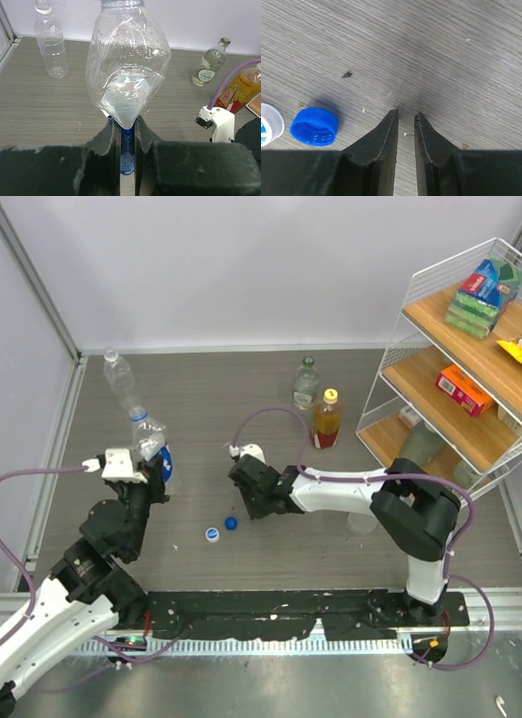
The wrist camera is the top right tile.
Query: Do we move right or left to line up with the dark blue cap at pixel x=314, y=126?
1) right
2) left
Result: 2
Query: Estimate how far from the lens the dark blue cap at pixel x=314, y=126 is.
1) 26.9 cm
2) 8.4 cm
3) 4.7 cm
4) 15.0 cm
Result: 4
